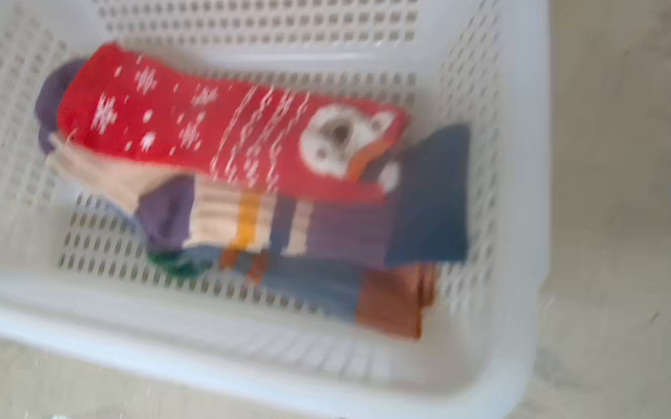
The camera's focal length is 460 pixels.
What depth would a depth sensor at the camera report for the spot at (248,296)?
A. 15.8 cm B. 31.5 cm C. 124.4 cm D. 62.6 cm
B.
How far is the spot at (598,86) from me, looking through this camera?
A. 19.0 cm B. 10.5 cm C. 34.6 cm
C.
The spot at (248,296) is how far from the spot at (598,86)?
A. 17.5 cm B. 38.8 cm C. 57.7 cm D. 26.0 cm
D.
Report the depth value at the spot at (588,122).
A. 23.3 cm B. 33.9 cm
B.
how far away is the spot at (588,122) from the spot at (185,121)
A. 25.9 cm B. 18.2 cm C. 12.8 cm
A.
